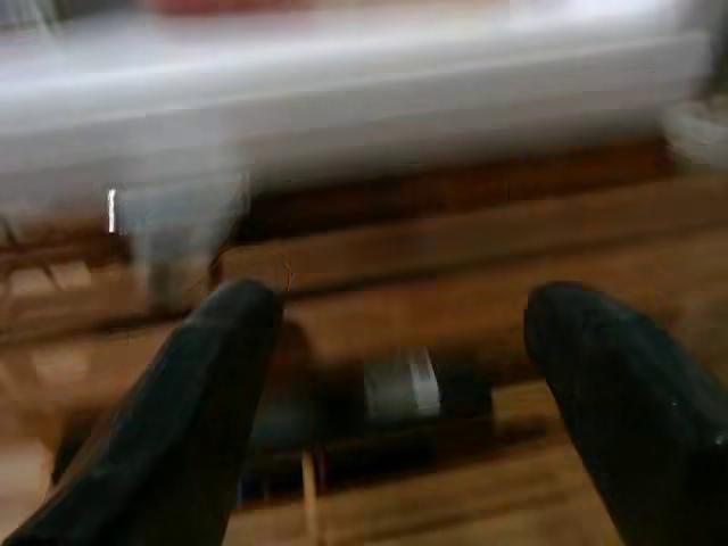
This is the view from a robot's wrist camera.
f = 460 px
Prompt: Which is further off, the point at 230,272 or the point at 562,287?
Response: It would be the point at 230,272.

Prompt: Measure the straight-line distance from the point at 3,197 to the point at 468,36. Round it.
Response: Somewhere around 5 inches.

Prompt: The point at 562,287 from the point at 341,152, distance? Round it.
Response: roughly 3 inches

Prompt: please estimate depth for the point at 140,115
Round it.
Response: I'd estimate 5 inches.

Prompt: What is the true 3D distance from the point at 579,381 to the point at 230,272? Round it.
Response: That's roughly 3 inches.

